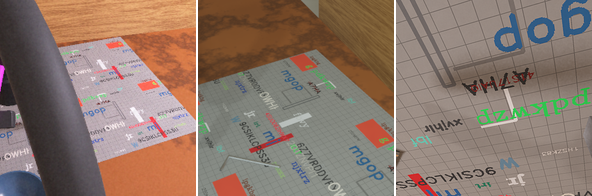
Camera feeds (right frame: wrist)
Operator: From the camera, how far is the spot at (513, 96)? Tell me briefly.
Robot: The camera is 5.6 inches from the spot at (513, 96).
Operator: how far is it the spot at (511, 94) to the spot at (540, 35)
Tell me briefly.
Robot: Roughly 1.5 inches.
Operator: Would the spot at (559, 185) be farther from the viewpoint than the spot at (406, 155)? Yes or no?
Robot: Yes.
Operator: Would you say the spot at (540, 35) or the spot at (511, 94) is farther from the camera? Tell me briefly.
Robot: That would be the spot at (511, 94).
